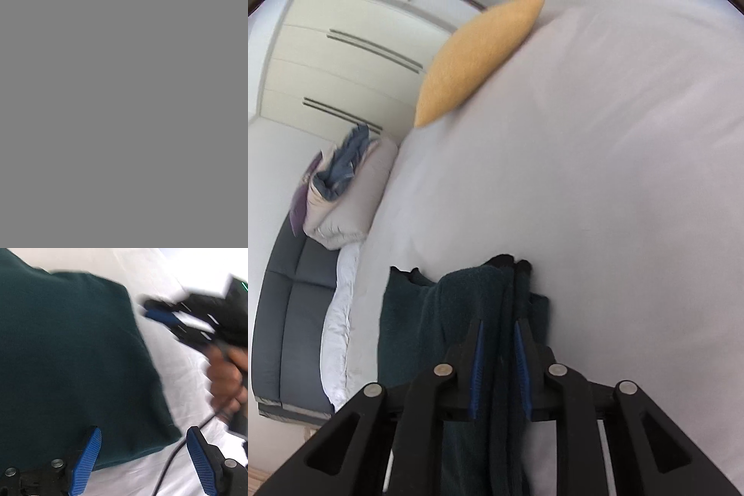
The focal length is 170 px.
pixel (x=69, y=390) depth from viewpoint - 14.8 cm.
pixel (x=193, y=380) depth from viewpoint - 28.5 cm.
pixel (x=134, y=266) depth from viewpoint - 38.7 cm.
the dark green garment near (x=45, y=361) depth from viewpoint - 14.4 cm.
